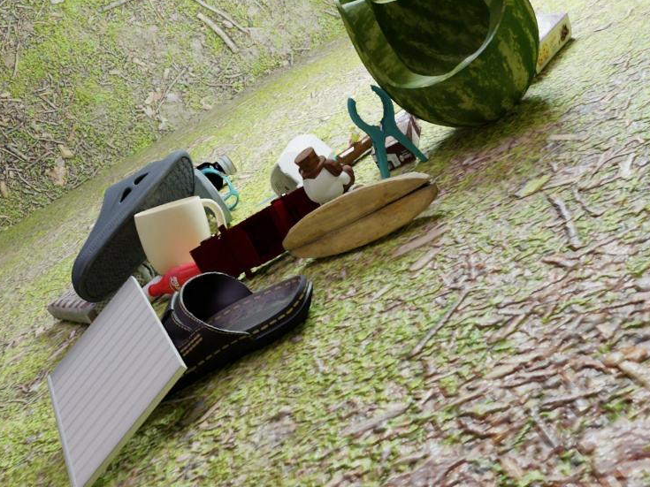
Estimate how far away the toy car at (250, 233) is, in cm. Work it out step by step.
Opposite edges: (201, 272), (307, 196)
Actual size across the view ≈ 15.8 cm
Size in the image = √((307 − 201)² + (272 − 196)²) = 130 px
Focal length ≈ 810 px
Depth = focal length × actual size ÷ size in the image = 810 × 15.8 ÷ 130 = 98.4 cm
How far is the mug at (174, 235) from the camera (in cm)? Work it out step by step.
Opposite edges: (142, 246), (225, 215)
Actual size across the view ≈ 12.4 cm
Size in the image = √((225 − 142)² + (246 − 215)²) = 89 px
Depth = focal length × actual size ÷ size in the image = 810 × 12.4 ÷ 89 = 112.9 cm
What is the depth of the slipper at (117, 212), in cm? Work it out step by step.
Opposite edges: (184, 150), (77, 295)
Actual size across the view ≈ 26.6 cm
Size in the image = √((184 − 77)² + (295 − 150)²) = 180 px
Depth = focal length × actual size ÷ size in the image = 810 × 26.6 ÷ 180 = 119.7 cm
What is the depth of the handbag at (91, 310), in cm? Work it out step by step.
Opposite edges: (60, 320), (147, 261)
Actual size across the view ≈ 16.2 cm
Size in the image = √((147 − 60)² + (320 − 261)²) = 105 px
Depth = focal length × actual size ÷ size in the image = 810 × 16.2 ÷ 105 = 125.0 cm
